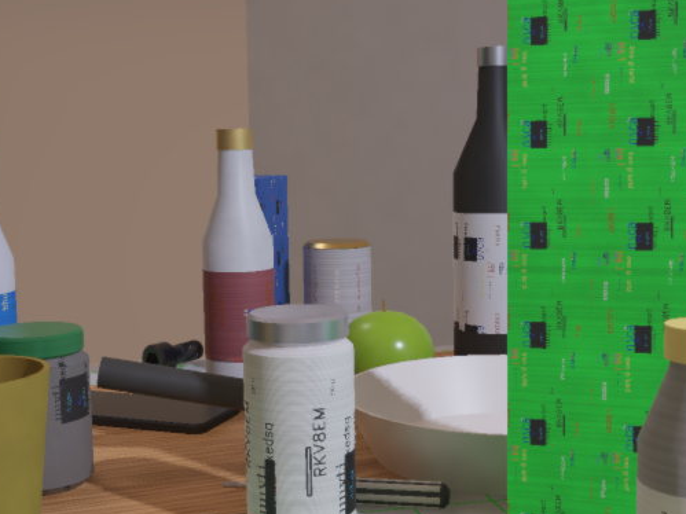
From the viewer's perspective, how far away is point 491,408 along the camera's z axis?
2.824 feet

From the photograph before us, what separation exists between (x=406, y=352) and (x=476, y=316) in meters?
0.149

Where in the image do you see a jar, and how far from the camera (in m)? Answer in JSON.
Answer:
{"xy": [300, 423], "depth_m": 0.584}

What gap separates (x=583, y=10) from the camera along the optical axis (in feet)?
1.748

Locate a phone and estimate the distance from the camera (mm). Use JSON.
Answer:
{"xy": [156, 412], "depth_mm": 854}

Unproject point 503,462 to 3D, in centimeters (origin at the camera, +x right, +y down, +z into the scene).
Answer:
(9.7, 12.4, 65.8)

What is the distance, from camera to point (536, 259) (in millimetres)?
553

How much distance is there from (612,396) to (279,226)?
22.03 inches

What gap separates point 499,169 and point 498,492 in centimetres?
38.8

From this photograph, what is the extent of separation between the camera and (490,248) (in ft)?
3.263

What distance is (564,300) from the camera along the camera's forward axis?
551mm

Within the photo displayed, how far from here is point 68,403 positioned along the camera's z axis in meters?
0.678

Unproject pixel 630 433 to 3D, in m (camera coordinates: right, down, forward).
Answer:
(0.143, 0.088, 0.548)

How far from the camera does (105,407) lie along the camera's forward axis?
874mm

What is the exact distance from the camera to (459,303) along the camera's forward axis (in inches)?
40.17

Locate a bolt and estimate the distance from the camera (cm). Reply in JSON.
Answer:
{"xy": [172, 353], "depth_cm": 103.0}
